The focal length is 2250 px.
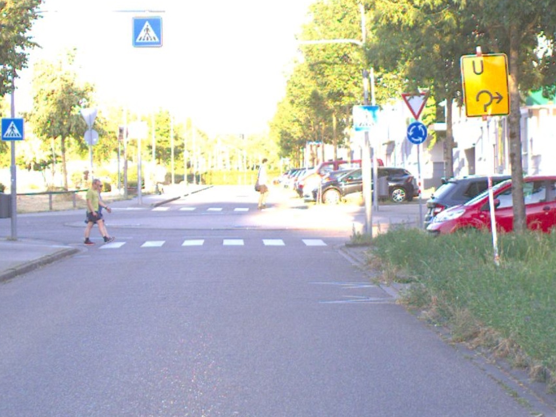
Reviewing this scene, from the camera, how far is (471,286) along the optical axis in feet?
75.3

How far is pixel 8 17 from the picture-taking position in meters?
46.2

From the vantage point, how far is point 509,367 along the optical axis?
1830cm

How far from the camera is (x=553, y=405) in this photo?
1536cm

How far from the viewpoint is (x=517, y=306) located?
1901 cm

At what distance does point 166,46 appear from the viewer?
59.7 metres

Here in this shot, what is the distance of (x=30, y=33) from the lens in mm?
45479

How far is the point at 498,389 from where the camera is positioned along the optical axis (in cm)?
1650
